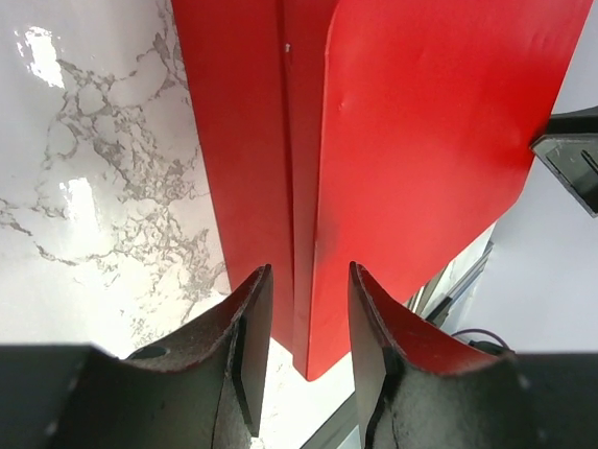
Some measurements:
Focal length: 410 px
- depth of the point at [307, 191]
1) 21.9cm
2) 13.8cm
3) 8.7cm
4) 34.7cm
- 2
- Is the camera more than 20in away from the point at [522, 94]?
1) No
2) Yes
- 1
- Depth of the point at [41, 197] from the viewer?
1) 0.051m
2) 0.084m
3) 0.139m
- 3
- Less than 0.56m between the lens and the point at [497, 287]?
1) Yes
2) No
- 2
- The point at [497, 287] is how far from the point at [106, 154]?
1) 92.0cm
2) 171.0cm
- 1
